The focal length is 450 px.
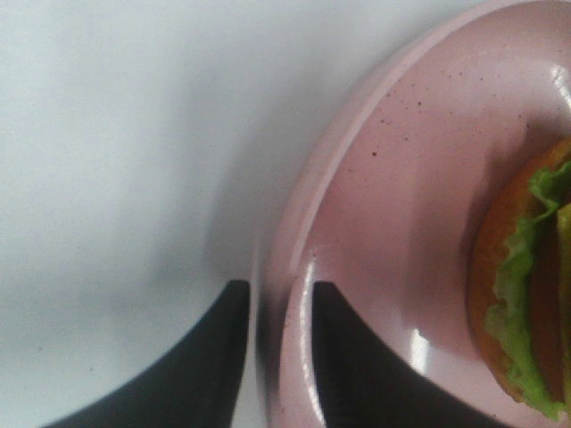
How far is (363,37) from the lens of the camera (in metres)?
0.148

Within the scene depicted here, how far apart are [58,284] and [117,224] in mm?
21

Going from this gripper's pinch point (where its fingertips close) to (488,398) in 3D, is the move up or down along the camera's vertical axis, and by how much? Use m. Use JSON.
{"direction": "down", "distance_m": 0.034}

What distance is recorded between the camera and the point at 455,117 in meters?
0.146

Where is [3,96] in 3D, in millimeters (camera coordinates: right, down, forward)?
(-68, -24, 108)

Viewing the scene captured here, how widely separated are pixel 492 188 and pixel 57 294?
140mm

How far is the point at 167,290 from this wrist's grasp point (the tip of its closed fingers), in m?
0.043

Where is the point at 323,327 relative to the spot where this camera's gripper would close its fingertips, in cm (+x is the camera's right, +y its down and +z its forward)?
(0.3, -1.0, -1.8)

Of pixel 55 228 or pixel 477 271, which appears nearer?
pixel 55 228

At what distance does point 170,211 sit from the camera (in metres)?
0.128

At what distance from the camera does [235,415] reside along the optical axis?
64mm

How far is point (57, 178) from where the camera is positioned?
11.5cm

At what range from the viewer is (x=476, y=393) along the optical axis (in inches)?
6.36

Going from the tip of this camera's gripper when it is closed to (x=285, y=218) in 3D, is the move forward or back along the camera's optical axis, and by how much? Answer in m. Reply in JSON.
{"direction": "forward", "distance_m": 0.025}

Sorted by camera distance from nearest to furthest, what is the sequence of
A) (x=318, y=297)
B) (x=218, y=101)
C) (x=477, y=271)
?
(x=318, y=297) < (x=218, y=101) < (x=477, y=271)

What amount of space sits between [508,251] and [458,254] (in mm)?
16

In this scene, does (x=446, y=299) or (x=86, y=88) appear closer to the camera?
(x=86, y=88)

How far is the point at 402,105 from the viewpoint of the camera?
0.138 m

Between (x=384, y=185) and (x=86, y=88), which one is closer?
(x=86, y=88)

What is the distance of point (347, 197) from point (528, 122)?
0.074 m

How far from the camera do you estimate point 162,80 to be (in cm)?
12.3

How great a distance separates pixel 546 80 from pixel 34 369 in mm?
182

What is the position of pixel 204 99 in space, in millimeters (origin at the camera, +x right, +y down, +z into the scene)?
(-23, -28, 129)

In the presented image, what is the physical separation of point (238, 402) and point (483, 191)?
0.119 meters

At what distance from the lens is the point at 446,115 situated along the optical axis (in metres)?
0.145

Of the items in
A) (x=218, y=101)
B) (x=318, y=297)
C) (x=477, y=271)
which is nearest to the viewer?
(x=318, y=297)

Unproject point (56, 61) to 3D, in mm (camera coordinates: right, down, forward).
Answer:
(-57, -34, 112)
